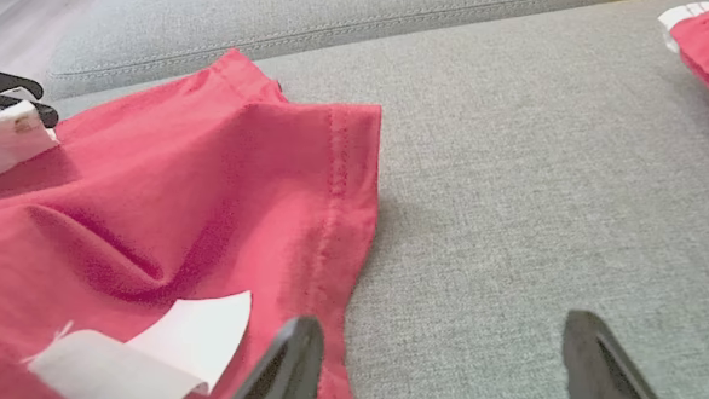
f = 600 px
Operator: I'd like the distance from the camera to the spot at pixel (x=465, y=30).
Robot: roughly 384 millimetres
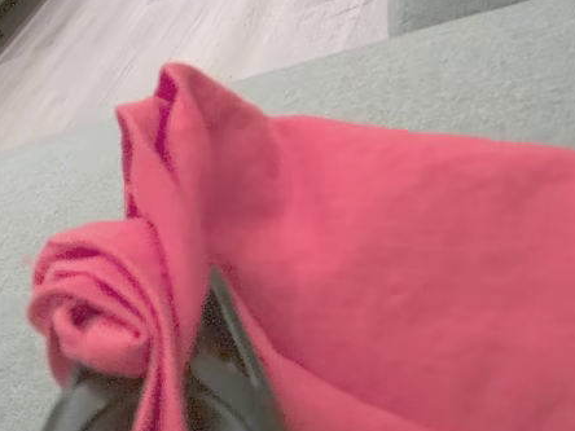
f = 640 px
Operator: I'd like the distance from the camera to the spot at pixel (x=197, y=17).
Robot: roughly 1503 millimetres
